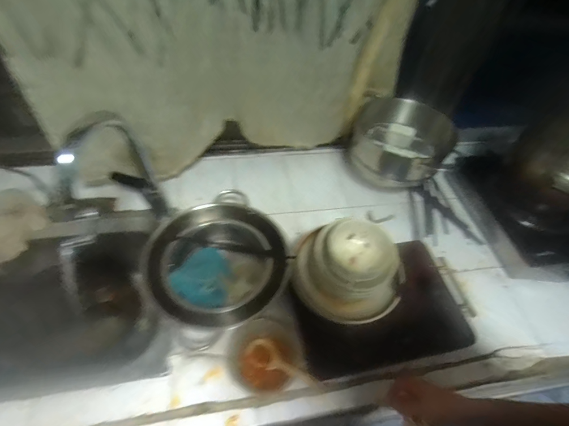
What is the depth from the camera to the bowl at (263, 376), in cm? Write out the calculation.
Edges: (227, 357), (303, 357)
True size across the view ~ 14.4 cm
Size in pixels = 303 - 227 = 76 px
Focal length ~ 320 px
Distance from the camera = focal length * true size / size in pixels = 320 * 14.4 / 76 = 60.6 cm
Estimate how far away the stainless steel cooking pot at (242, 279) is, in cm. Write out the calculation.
Edges: (157, 305), (275, 224)
True size across the view ~ 30.2 cm
Size in pixels = sqrt((275 - 157)**2 + (305 - 224)**2) = 143 px
Distance from the camera = focal length * true size / size in pixels = 320 * 30.2 / 143 = 67.6 cm
